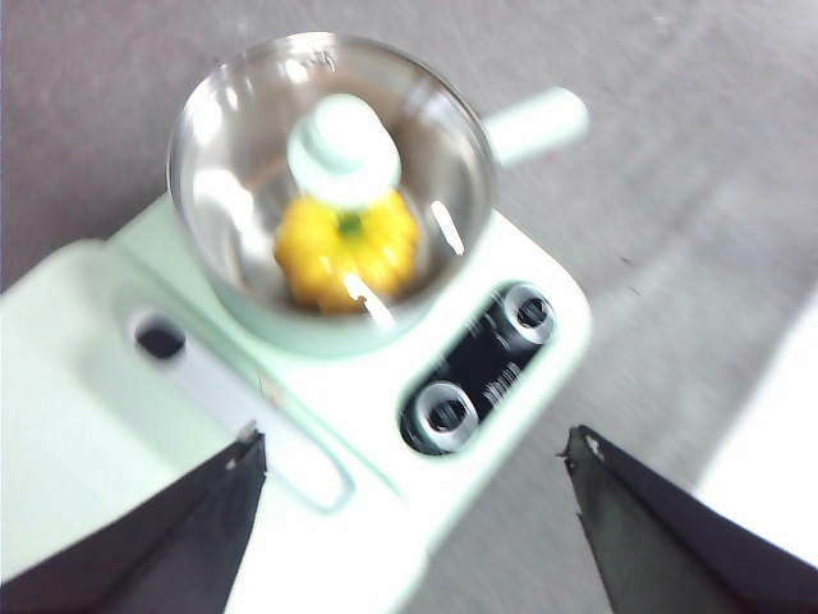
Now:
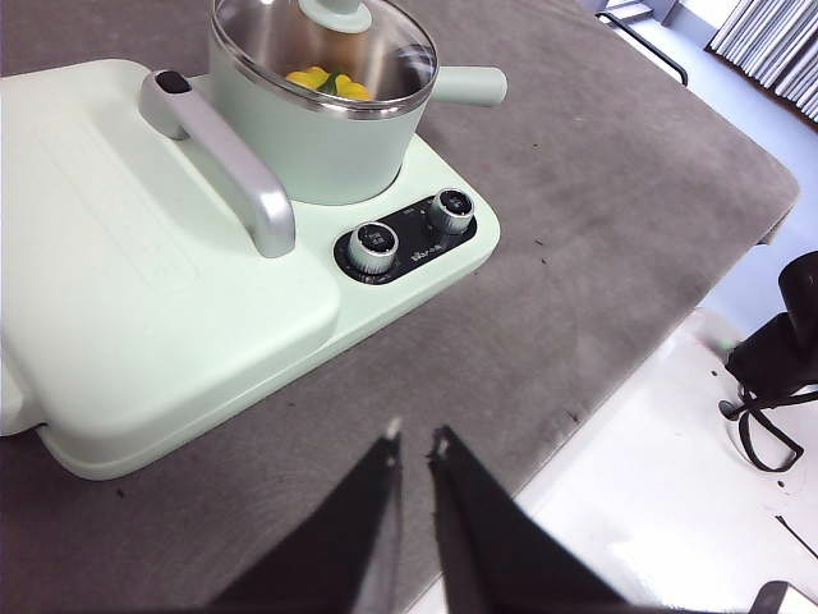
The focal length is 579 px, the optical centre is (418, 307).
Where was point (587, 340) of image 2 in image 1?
[693, 392]
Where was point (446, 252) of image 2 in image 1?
[526, 369]
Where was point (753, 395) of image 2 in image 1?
out of view
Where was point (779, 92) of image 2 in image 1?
out of view
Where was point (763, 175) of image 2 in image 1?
out of view
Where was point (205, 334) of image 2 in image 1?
out of view
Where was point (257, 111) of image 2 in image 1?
[274, 328]
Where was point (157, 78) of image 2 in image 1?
[142, 342]
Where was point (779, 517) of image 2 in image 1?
out of view
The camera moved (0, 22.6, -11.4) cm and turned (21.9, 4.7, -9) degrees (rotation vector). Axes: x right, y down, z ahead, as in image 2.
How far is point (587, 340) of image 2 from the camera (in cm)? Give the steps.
Match in image 1: (693, 392)
Lens distortion: small
Corrected for the turn = (693, 392) rotated by (-21.9, -4.7, 9) degrees = (637, 682)
Disparity in y = 682 - 340 = 342 px
Pixels from centre = 682 - 307 = 375 px
Depth = (focal length * move down - pixels from centre * move ahead) / disparity = (579 * 22.6 - 375 * (-11.4)) / 342 = (13085.4 - (-4275)) / 342 = 17360.4 / 342 = 50.8 cm
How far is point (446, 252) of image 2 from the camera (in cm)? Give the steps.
Match in image 1: (526, 369)
Lens distortion: small
Corrected for the turn = (526, 369) rotated by (-21.9, -4.7, 9) degrees = (457, 627)
Disparity in y = 627 - 252 = 375 px
Pixels from centre = 627 - 307 = 320 px
Depth = (focal length * move down - pixels from centre * move ahead) / disparity = (579 * 22.6 - 320 * (-11.4)) / 375 = (13085.4 - (-3648)) / 375 = 16733.4 / 375 = 44.6 cm
